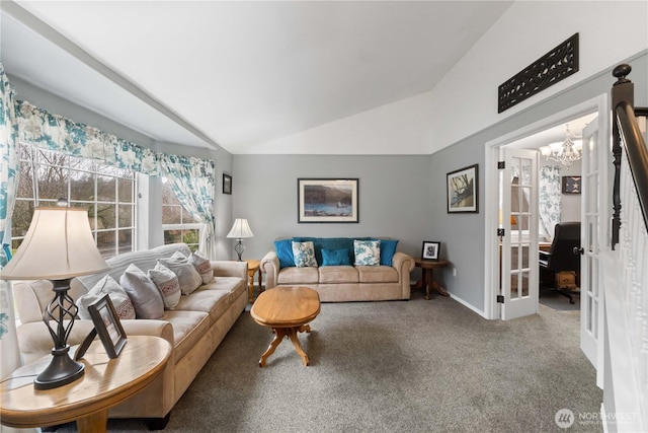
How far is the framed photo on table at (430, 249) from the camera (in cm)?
391.8
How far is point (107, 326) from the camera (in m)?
1.269
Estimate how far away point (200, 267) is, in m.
2.791
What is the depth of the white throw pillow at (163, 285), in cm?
209.7
